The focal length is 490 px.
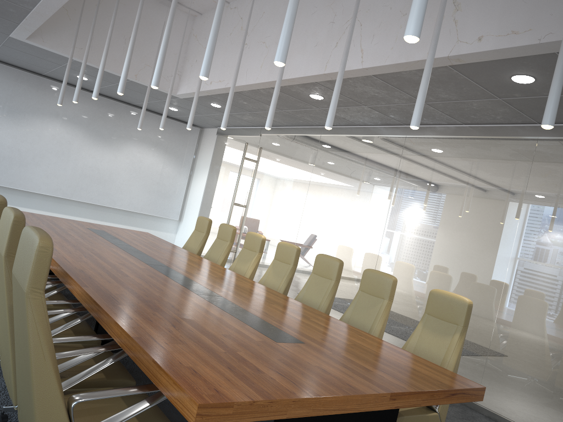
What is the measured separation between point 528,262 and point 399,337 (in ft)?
6.76

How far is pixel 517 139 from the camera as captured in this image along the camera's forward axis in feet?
19.8

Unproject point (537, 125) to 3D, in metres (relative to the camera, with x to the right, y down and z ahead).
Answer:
(3.07, -1.02, 5.83)

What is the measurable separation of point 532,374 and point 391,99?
3.61 metres

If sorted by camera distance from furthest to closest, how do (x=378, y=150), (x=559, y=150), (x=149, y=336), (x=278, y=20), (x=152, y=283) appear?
(x=378, y=150) > (x=278, y=20) > (x=559, y=150) > (x=152, y=283) > (x=149, y=336)

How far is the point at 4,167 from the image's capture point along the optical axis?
10295 mm

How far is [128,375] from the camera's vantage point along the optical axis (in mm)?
3340

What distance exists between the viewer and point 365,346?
3795 mm

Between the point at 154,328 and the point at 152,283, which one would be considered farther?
the point at 152,283

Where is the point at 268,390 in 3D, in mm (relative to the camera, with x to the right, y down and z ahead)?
(-66, 880, 2383)

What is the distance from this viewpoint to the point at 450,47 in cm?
441

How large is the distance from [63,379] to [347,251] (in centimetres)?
551

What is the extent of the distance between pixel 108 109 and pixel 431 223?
8072mm

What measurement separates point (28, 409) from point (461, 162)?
5.83 meters

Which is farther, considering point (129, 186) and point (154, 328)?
point (129, 186)

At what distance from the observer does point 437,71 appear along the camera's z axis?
489 cm

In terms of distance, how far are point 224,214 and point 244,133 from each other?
1.90 metres

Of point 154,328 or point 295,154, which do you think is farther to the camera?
point 295,154

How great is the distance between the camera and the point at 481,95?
529 centimetres

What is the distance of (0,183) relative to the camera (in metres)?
10.3

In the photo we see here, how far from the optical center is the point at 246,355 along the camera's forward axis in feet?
9.42

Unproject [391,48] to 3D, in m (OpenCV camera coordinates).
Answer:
(1.13, -1.67, 4.99)

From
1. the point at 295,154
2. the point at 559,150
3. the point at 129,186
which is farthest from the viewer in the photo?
the point at 129,186
